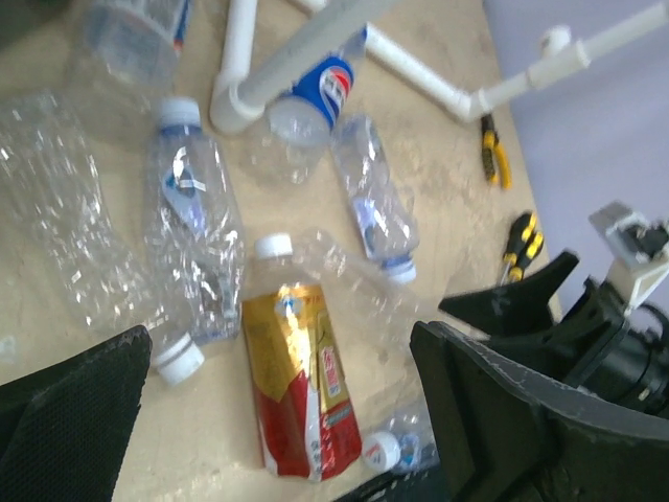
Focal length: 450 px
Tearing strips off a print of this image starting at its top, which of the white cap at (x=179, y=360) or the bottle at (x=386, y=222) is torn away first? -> The bottle
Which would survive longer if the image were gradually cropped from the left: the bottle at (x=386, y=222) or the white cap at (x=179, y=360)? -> The bottle
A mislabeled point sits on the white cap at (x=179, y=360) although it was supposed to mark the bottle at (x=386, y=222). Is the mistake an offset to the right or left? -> Left
